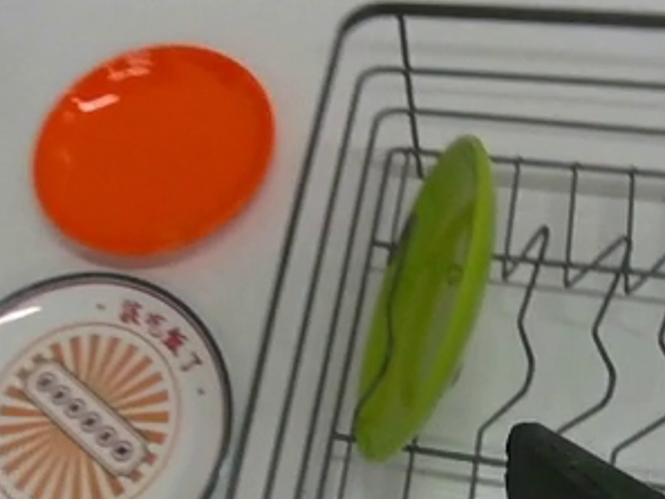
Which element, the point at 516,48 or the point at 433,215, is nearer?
the point at 433,215

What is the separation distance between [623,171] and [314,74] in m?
0.196

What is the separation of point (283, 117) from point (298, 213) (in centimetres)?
7.1

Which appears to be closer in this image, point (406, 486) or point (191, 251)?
point (406, 486)

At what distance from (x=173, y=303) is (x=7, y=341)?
100 mm

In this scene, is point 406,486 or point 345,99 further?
point 345,99

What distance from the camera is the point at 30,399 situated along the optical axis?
1.559 feet

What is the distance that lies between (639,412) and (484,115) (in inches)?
7.71

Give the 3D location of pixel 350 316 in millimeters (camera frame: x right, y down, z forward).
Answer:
(9, 37, 485)

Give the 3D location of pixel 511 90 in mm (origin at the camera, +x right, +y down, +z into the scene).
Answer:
(106, -94, 546)

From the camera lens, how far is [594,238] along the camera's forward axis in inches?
19.35

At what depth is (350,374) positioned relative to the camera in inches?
18.42

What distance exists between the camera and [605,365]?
1.491ft

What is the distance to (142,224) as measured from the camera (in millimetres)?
522

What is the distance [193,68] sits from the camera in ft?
1.862

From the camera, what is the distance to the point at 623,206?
49.9 cm

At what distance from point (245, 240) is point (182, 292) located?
0.047 m

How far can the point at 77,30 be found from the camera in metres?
0.611

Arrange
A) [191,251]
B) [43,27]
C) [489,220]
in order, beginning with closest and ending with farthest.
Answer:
[489,220], [191,251], [43,27]

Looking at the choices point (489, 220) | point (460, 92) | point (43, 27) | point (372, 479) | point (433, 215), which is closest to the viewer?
point (489, 220)

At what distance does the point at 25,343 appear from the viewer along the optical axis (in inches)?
19.28

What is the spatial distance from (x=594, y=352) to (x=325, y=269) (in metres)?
0.150

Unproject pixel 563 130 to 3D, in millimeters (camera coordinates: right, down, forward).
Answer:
(133, -68, 528)
